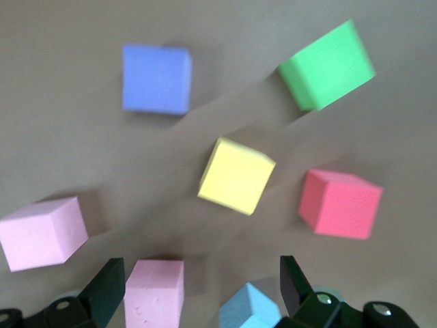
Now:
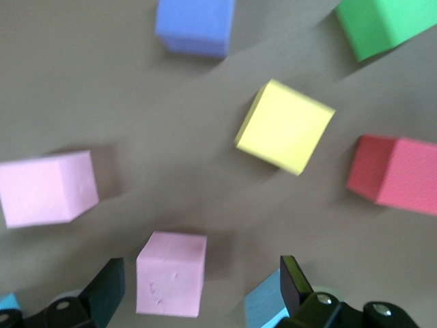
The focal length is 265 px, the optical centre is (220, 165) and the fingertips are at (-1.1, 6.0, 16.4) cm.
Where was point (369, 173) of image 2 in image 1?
[311, 205]
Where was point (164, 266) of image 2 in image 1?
[147, 293]
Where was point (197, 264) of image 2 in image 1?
[174, 289]
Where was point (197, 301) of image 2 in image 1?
[176, 319]
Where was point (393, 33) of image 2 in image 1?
[317, 100]
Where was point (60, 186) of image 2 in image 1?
[53, 235]
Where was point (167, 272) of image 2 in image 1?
[150, 297]
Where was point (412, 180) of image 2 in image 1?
[342, 213]
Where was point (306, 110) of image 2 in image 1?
[252, 163]
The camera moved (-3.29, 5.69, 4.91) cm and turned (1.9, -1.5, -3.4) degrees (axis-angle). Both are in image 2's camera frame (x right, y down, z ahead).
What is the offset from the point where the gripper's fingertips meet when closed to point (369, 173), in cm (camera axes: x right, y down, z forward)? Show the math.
In image 1: (311, 205)
Lens distortion: small
Corrected for the turn = (311, 205) rotated by (-1.9, 1.5, 3.4) degrees = (317, 220)
Shift in x = 317 − 369 = -52 px
Pixels from centre = 317 − 220 = 97 px
Depth = (focal length × move right − pixels from centre × move ahead) ÷ shift = (265 × (-3.29) − 97 × 4.91) ÷ (-52) = (-871.85 − 476.27) ÷ (-52) = -1348.12 ÷ (-52) = 25.9 cm
Right of the camera ≈ 14.7 cm
Down from the camera ≈ 0.8 cm
Offset = (right, down, depth) − fingertips = (14.7, 0.8, 25.9) − (-1.1, 6.0, 16.4) = (15.8, -5.2, 9.5) cm
Is that point where the fingertips would close? no
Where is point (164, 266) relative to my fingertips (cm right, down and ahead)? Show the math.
In image 1: (147, 293)
Lens distortion: small
Corrected for the turn = (147, 293) rotated by (-1.9, 1.5, 3.4) degrees = (146, 299)
Shift in y = 299 − 266 = 33 px
Pixels from centre = 299 − 165 = 134 px
Depth = (focal length × move down − pixels from centre × move ahead) ÷ shift = (265 × 5.69 − 134 × 4.91) ÷ 33 = (1507.85 − 657.94) ÷ 33 = 849.91 ÷ 33 = 25.8 cm
Right of the camera = (x − centre x) × depth ÷ focal length = (164 − 220) × 25.8 ÷ 265 = -5.5 cm
Down from the camera = (y − centre y) × depth ÷ focal length = (266 − 165) × 25.8 ÷ 265 = 9.8 cm
Offset = (right, down, depth) − fingertips = (-5.5, 9.8, 25.8) − (-1.1, 6.0, 16.4) = (-4.4, 3.8, 9.4) cm
Is that point where the fingertips would close? no
